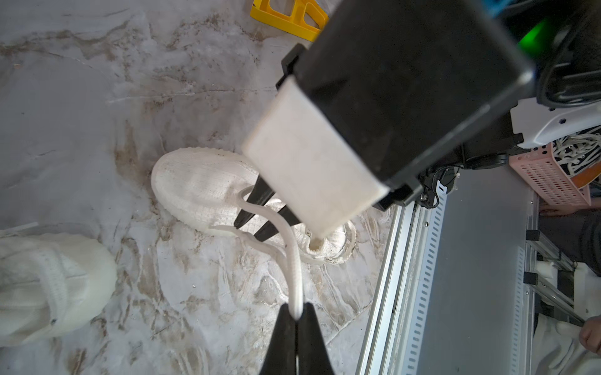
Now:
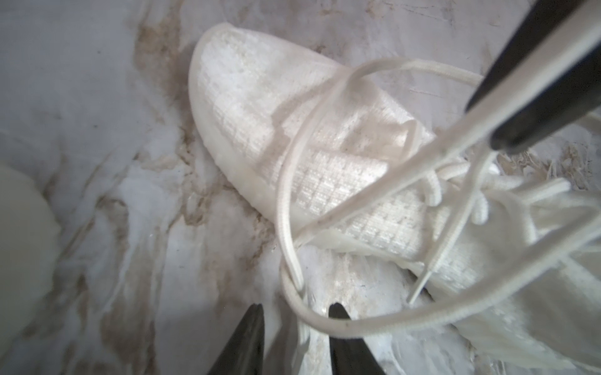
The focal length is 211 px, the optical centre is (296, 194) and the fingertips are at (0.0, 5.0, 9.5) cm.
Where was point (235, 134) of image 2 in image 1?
[177, 206]
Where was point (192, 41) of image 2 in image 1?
[143, 151]
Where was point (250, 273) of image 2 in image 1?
[196, 254]
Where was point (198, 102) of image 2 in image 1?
[158, 195]
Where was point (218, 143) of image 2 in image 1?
[170, 209]
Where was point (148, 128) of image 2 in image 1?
[134, 203]
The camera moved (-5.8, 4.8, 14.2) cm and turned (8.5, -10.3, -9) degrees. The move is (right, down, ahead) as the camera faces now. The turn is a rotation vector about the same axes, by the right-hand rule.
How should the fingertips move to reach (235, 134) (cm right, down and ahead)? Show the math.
Same point in image 1: (177, 206)
Lens distortion: small, but non-square pixels can throw off triangulation
Depth by eye ≈ 7.9 cm
Right of the camera = (x - centre x) × depth / focal length = (235 - 296) × 7.9 / 211 = -2.3 cm
Down from the camera = (y - centre y) × depth / focal length = (134 - 194) × 7.9 / 211 = -2.2 cm
From the fingertips = (right, down, depth) - fingertips = (-2.3, -2.2, 7.9) - (0.0, 5.0, 9.5) = (-2.3, -7.2, -1.6) cm
Between the fingers? no
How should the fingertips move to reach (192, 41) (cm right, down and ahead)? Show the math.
Same point in image 1: (143, 151)
Lens distortion: small
With the camera's turn undone = (143, 151) rotated by (-8.5, 10.3, 9) degrees = (202, 168)
Parallax in y = 168 - 41 = 127 px
Pixels from centre = 168 - 194 = -26 px
Depth = (focal length × move down - pixels from centre × move ahead) / parallax = (211 × 4.8 - (-26) × 14.2) / 127 = (1012.8 - (-369.2)) / 127 = 1382 / 127 = 10.9 cm
Right of the camera ≈ -5.4 cm
Down from the camera ≈ -7.5 cm
From the fingertips = (right, down, depth) - fingertips = (-5.4, -7.5, 10.9) - (0.0, 5.0, 9.5) = (-5.4, -12.5, 1.4) cm
Between the fingers? no
